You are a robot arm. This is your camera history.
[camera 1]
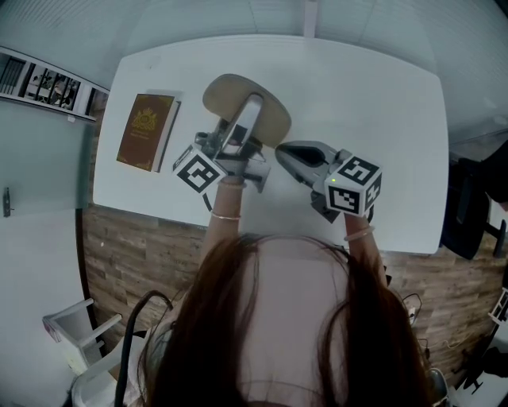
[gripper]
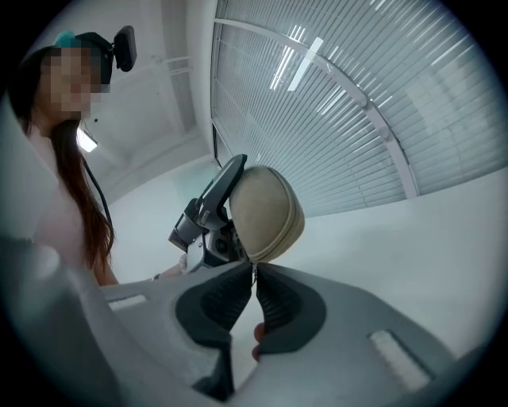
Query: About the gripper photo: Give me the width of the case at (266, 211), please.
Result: 6.9 cm
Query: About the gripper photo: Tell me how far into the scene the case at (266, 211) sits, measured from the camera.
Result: 11.1 cm
